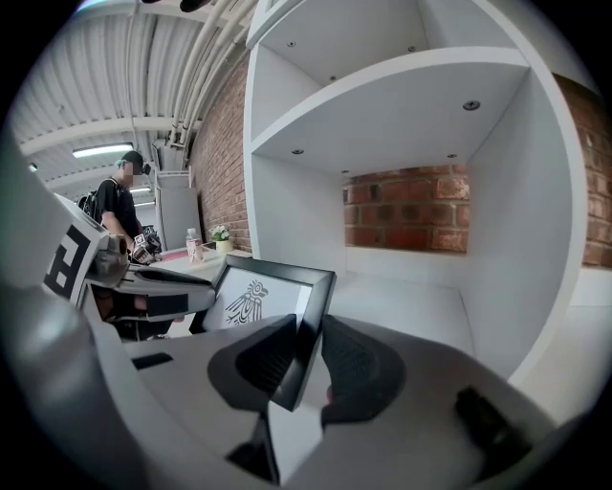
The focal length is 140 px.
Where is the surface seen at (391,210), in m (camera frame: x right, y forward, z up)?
(0.213, 0.338, 0.087)

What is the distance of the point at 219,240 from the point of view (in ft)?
2.873

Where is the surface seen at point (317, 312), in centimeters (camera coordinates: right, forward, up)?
(0.8, 11.2, -5.6)

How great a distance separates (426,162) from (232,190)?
1084 mm

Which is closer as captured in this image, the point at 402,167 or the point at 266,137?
the point at 266,137

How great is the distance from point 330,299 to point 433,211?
1.102ft

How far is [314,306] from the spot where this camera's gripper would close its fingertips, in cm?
1.4

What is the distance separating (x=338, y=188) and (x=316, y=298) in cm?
26.5

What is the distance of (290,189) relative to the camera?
0.207 meters

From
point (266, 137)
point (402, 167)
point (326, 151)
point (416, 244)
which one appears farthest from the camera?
point (416, 244)

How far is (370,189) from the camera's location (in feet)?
1.192

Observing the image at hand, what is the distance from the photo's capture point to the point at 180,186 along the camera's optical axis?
1.933 metres

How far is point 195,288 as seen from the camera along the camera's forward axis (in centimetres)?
12.4

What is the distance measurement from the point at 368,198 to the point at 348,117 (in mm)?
302

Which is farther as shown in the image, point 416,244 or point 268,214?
point 416,244

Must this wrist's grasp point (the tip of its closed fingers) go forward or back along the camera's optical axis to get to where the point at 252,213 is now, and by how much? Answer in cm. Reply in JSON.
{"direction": "forward", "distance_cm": 6.6}

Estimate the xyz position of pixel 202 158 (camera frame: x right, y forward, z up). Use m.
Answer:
(-1.429, 1.512, 1.147)

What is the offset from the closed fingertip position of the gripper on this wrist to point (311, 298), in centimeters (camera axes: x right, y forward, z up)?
(0.9, 1.2, 0.7)

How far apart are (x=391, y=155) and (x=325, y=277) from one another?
201mm

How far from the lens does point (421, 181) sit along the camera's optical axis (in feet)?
0.906

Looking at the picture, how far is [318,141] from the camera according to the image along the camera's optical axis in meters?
0.143

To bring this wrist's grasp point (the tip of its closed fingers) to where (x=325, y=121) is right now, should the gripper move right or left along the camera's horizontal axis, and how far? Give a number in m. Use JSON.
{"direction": "right", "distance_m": 0.022}

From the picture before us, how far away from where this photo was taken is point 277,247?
19.9 centimetres

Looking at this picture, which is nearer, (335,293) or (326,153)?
(326,153)

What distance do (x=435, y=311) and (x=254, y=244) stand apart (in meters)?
0.280

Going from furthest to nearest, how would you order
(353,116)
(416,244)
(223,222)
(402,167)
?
(223,222) > (416,244) > (402,167) > (353,116)

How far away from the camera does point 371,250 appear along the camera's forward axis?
0.312 m
